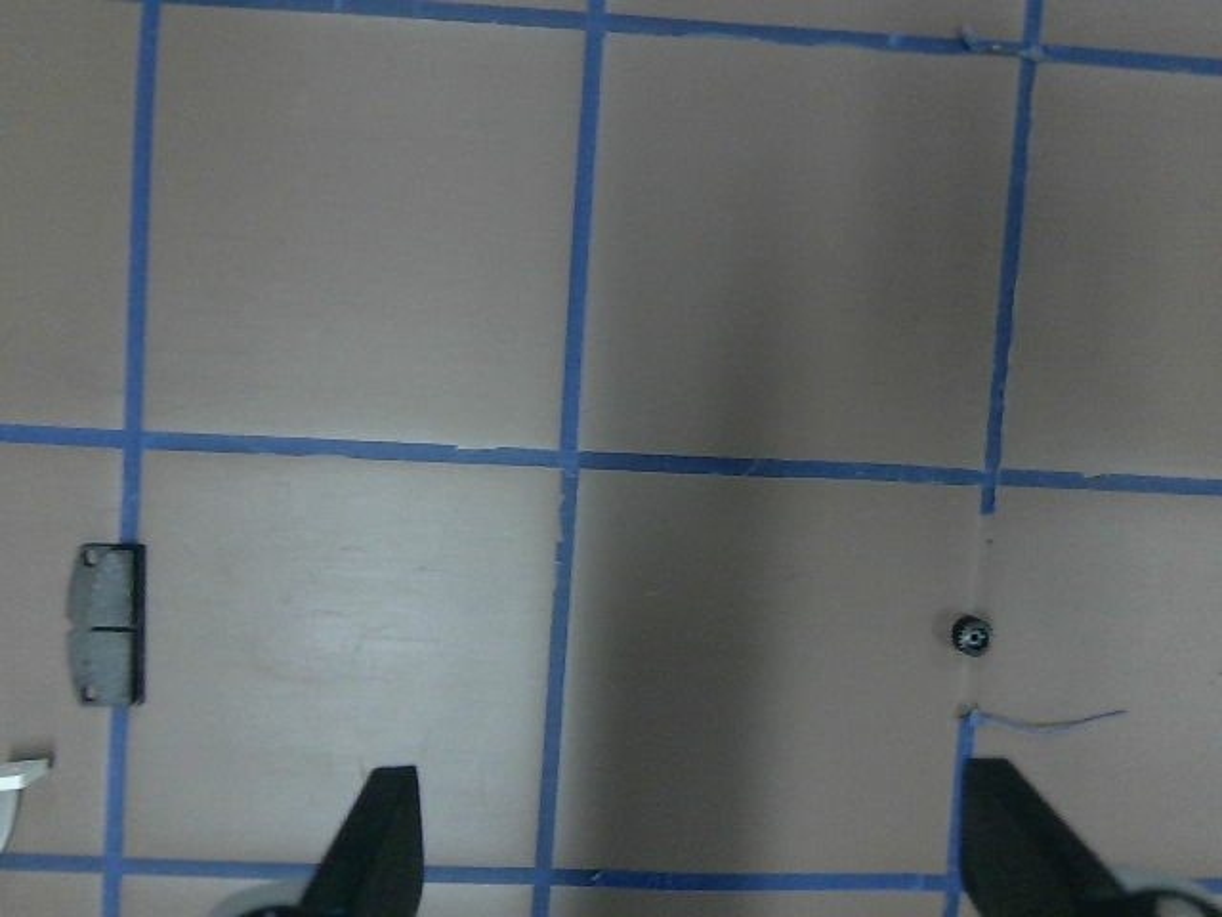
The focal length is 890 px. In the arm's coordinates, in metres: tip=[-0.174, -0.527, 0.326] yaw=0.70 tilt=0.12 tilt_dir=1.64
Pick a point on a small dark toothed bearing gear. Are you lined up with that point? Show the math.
Small dark toothed bearing gear: pixel (974, 631)
Going straight down, the gripper lands at: (601, 554)
Error right in the picture ≈ 0.213 m
Error up in the picture ≈ -0.050 m
Picture right, in the arm's axes = (cos(yaw), sin(yaw)) = (cos(0.70), sin(0.70)) = (0.765, 0.644)
Picture up, in the arm's axes = (-sin(yaw), cos(yaw)) = (-0.644, 0.765)
Move = error right × picture right + error up × picture up = 0.213 × (0.765, 0.644) + (-0.050) × (-0.644, 0.765) = (0.195, 0.099) m
Goal = tip + move = (-0.174, -0.527) + (0.195, 0.099) = (0.021, -0.428) m
Distance to move = √(0.195² + 0.099²) = 0.219 m
Lined up (within 0.02 m)? 0.219 ≥ 0.02, so no
